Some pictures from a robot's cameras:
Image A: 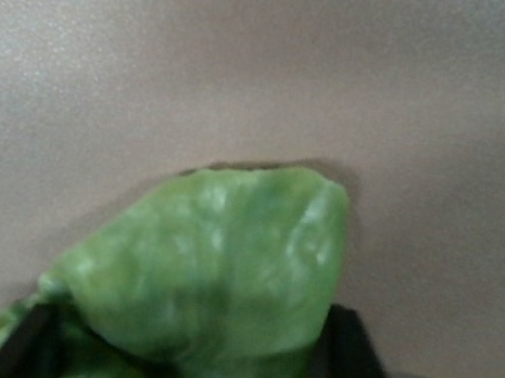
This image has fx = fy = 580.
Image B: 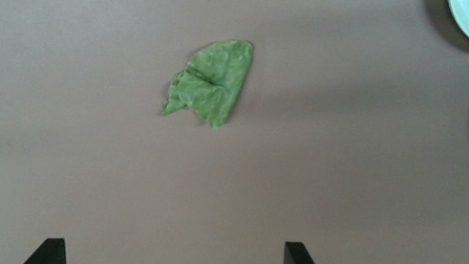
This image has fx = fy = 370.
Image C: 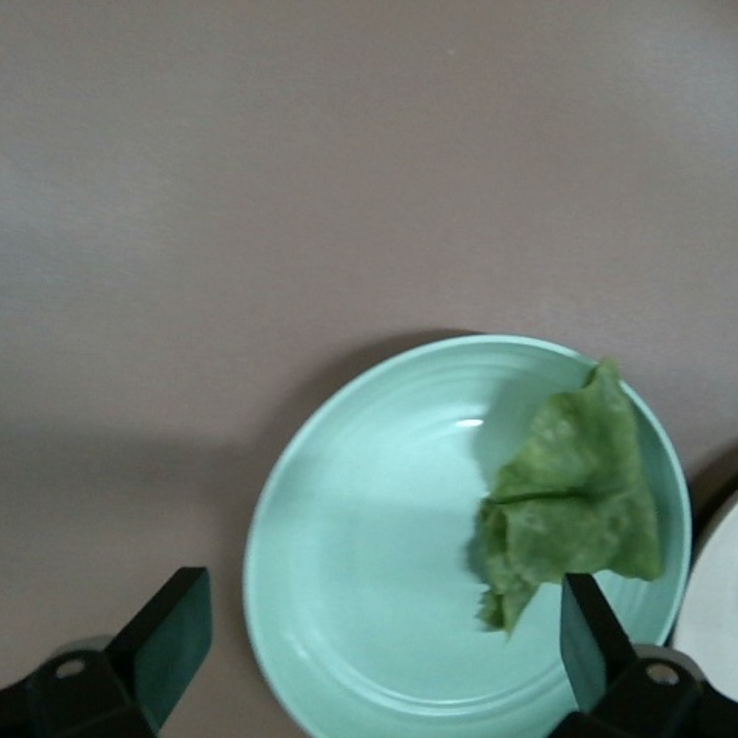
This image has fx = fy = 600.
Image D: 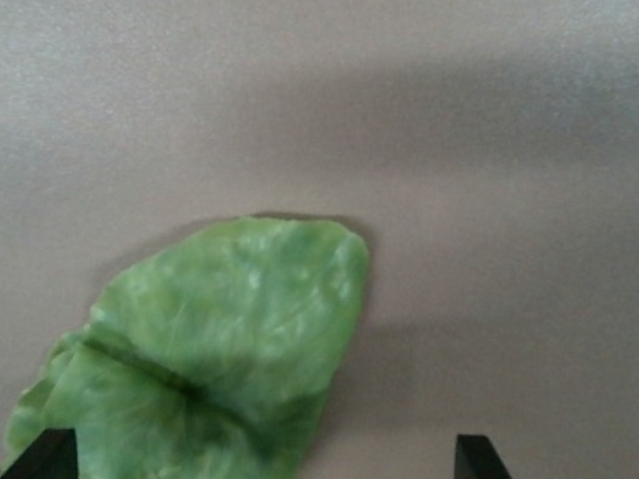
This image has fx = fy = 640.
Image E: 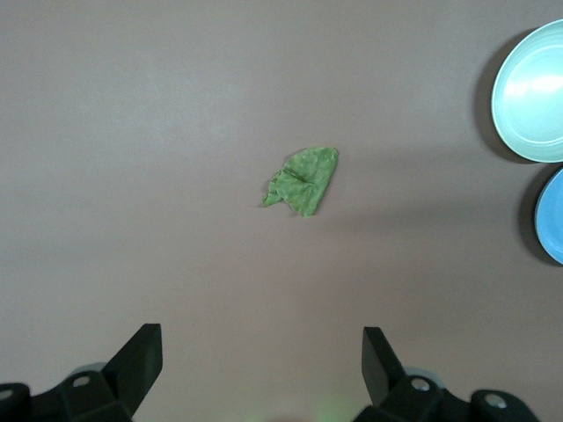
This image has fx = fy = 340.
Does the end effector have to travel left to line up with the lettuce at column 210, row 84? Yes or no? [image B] no
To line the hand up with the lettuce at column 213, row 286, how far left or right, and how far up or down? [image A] right 0.6 centimetres and up 2.9 centimetres
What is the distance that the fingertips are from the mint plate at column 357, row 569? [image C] 9.6 centimetres
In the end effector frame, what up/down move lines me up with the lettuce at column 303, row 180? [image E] up 8.3 centimetres
